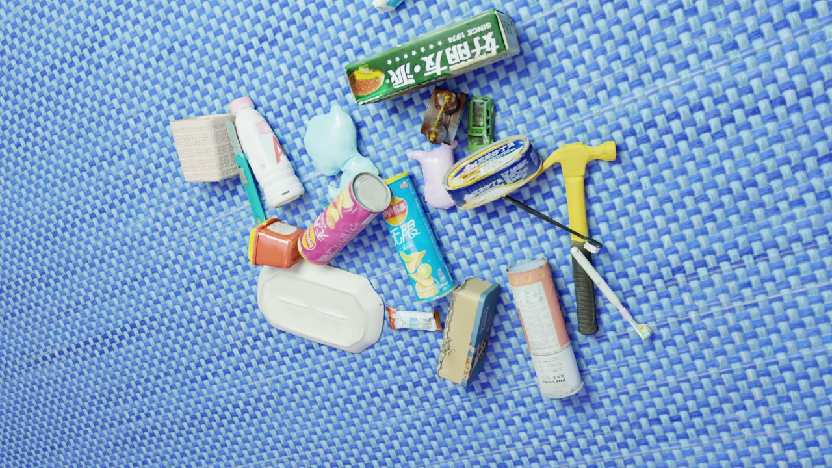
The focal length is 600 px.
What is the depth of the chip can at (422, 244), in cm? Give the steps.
Edges: (389, 178), (439, 298)
Actual size across the line of sight ≈ 21.5 cm
Size in pixels = √((439 - 389)² + (298 - 178)²) = 130 px
Depth = focal length · actual size / size in pixels = 600 · 21.5 / 130 = 99.2 cm
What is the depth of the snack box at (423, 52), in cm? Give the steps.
Edges: (350, 87), (515, 27)
Actual size across the line of sight ≈ 25.9 cm
Size in pixels = √((515 - 350)² + (87 - 27)²) = 176 px
Depth = focal length · actual size / size in pixels = 600 · 25.9 / 176 = 88.3 cm
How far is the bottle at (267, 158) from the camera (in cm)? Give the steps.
Edges: (237, 98), (289, 202)
Actual size across the line of sight ≈ 20.5 cm
Size in pixels = √((289 - 237)² + (202 - 98)²) = 116 px
Depth = focal length · actual size / size in pixels = 600 · 20.5 / 116 = 106.0 cm
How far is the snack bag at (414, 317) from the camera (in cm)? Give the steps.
Edges: (388, 318), (440, 321)
Actual size across the line of sight ≈ 9.2 cm
Size in pixels = √((440 - 388)² + (321 - 318)²) = 52 px
Depth = focal length · actual size / size in pixels = 600 · 9.2 / 52 = 106.2 cm
